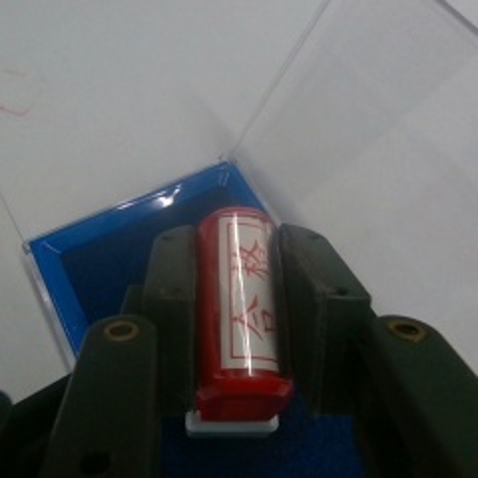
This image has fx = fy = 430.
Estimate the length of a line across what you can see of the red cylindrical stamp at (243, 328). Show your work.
True size ≈ 4.5 cm
Opposite edges: (243, 208), (243, 421)
Apparent size = 421 - 208 = 213 px
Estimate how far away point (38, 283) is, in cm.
16.2
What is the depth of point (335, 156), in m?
0.187
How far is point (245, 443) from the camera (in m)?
0.127
